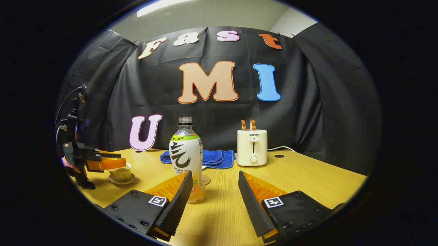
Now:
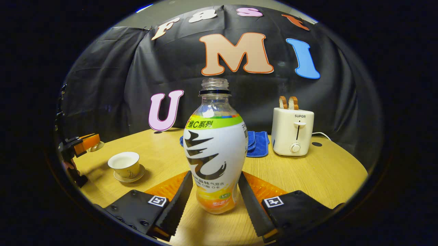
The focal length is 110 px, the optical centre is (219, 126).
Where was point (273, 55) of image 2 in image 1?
[239, 83]
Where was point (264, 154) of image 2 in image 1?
[229, 166]
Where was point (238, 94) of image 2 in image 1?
[208, 120]
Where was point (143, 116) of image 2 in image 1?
[124, 136]
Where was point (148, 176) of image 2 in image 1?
[137, 182]
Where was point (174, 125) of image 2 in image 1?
[153, 146]
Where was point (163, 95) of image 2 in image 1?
[143, 118]
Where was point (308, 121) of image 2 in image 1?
[261, 138]
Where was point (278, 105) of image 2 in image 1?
[241, 127]
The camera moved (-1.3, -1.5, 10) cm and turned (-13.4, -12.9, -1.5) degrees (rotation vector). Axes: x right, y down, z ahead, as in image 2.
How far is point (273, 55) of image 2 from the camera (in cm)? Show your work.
Same point in image 1: (239, 83)
Lens distortion: too large to triangulate
Depth by eye ~ 40.1 cm
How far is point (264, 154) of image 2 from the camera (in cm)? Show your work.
Same point in image 1: (229, 166)
Lens distortion: too large to triangulate
Depth by eye ~ 31.7 cm
